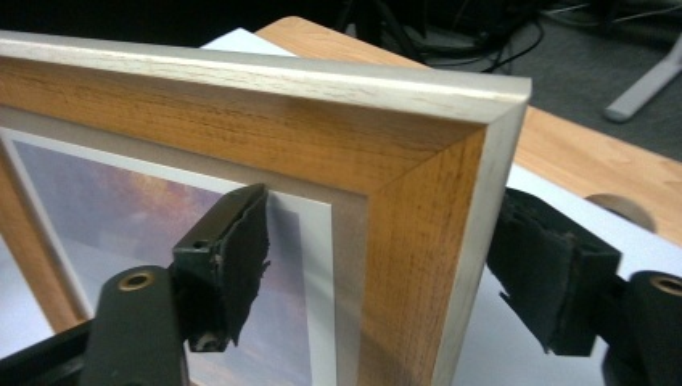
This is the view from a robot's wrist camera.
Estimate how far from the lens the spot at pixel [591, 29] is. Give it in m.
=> It's 1.475 m away.
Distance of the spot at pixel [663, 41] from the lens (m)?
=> Estimated at 1.347 m.
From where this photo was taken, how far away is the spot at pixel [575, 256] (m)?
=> Somewhere near 0.064 m.
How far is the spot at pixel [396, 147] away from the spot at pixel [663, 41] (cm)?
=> Straight line: 187.0 cm.
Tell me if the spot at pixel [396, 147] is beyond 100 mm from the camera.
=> no
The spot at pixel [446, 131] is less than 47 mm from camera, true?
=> no
